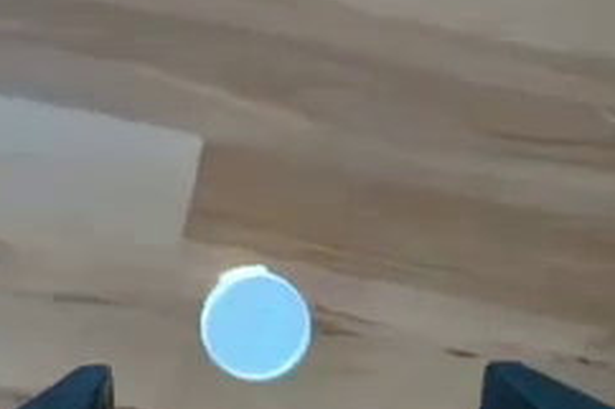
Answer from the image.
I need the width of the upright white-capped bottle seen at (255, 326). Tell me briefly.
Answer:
About 1.1 inches across.
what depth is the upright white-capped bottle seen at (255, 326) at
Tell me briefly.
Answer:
Around 7.9 inches.
